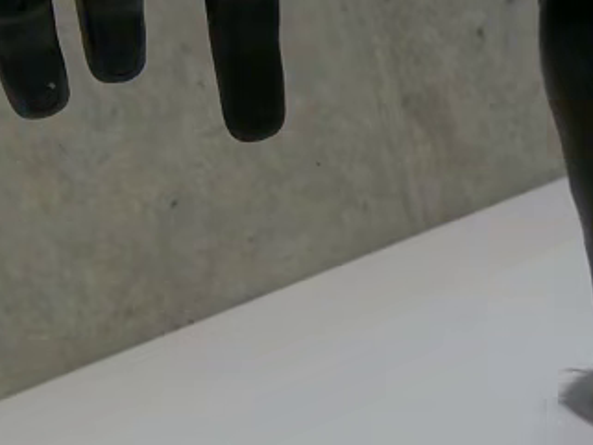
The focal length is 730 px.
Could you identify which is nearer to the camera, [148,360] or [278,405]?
[278,405]

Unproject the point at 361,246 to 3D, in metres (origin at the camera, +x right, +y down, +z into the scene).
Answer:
(0.057, 0.023, 0.656)

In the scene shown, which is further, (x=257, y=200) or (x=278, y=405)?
(x=257, y=200)

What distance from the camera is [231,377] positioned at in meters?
0.477

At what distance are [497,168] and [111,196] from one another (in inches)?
13.93

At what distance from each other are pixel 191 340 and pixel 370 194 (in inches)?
8.20

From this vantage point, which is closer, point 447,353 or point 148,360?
point 447,353

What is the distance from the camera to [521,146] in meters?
0.701

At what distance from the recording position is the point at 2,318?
0.562m

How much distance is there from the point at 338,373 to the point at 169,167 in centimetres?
24.7

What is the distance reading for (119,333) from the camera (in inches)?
23.36

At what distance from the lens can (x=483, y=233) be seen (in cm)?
61.9

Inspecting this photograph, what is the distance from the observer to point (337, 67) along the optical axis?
634mm

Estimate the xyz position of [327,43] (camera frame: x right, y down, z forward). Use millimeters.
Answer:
(25, -147, 629)

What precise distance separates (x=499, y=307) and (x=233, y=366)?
180mm

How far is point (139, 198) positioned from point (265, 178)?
0.107 meters

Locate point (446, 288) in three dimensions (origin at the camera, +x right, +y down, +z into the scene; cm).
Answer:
(10.6, 4.8, 51.9)

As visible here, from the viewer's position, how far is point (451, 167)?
2.229 feet

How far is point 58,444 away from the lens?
46.1cm

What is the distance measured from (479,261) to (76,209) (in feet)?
1.034

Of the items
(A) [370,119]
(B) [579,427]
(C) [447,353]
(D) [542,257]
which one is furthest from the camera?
(A) [370,119]

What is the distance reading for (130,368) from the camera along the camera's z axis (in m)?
0.550

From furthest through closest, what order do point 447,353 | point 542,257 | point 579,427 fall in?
point 542,257 → point 447,353 → point 579,427
